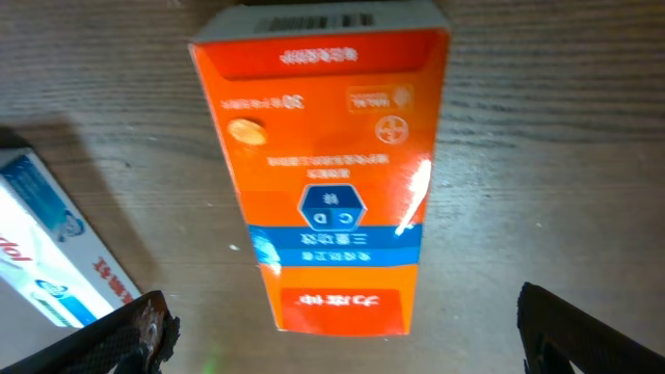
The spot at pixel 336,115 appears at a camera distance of 96 millimetres.
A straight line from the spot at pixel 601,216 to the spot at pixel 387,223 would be 119 millimetres long.
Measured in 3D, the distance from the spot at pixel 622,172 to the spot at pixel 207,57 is 174 millimetres.
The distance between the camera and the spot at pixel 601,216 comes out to 162 millimetres.
